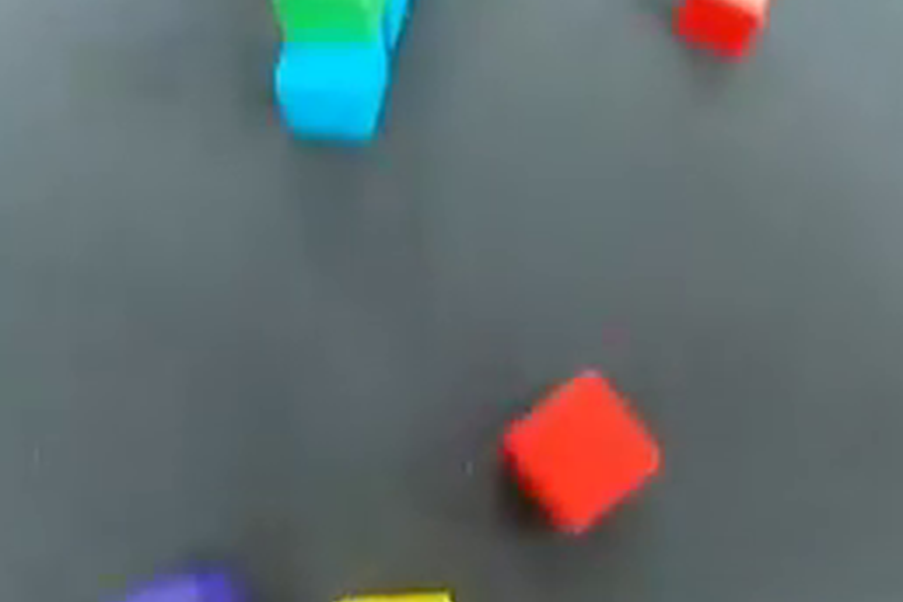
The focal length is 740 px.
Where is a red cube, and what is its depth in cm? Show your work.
Location: (575, 449)
Edge pixels: (529, 492), (632, 412)
Span in pixels = √((632 − 529)² + (492 − 412)²) = 130 px
Actual span ≈ 3.5 cm
Distance from the camera = focal length × actual span / span in pixels = 740 × 3.5 / 130 = 19.9 cm
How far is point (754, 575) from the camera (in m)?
0.219
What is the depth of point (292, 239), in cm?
23.5
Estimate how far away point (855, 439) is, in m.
0.231
